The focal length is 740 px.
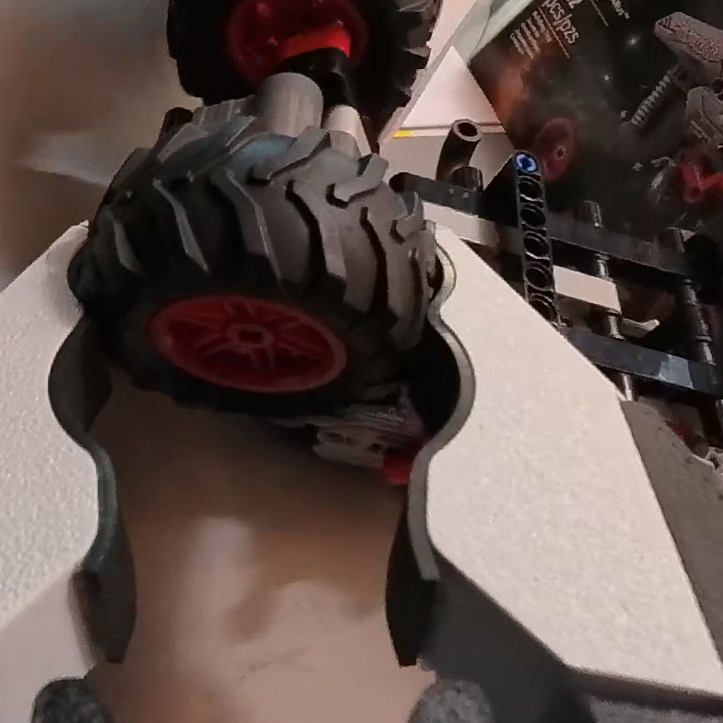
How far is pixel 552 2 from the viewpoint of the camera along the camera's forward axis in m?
0.335

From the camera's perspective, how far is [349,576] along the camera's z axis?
19.3 cm

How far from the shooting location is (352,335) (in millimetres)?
102

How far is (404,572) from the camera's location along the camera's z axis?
0.078 metres

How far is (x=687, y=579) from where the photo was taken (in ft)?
0.250

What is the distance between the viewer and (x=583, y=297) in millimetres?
171

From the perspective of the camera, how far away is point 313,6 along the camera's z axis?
0.451ft
